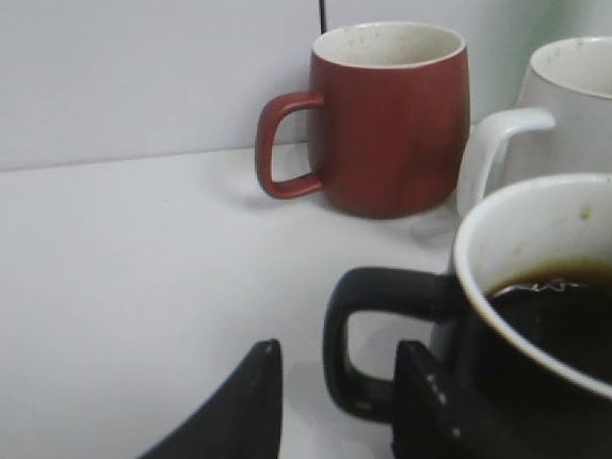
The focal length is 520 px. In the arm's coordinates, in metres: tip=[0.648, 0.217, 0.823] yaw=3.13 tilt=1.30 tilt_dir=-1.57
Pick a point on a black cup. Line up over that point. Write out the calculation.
Black cup: at (564, 352)
Where the gripper would land: below the picture
Gap right in the picture ≈ 0.064 m
Gap up in the picture ≈ 0.025 m
Picture right, in the arm's axes = (cos(yaw), sin(yaw)) = (cos(3.13), sin(3.13)) = (-1.000, 0.012)
Picture up, in the arm's axes = (-sin(yaw), cos(yaw)) = (-0.012, -1.000)
Move = gap right * picture right + gap up * picture up = 0.064 * (-1.000, 0.012) + 0.025 * (-0.012, -1.000) = (-0.064, -0.024) m
Goal = tip + move = (0.648, 0.217) + (-0.064, -0.024) = (0.584, 0.193) m
Length of the move = sqrt((-0.064)^2 + (-0.024)^2) = 0.068 m
Lined up to begin with (within 0.02 m)? 0.068 >= 0.02, so no
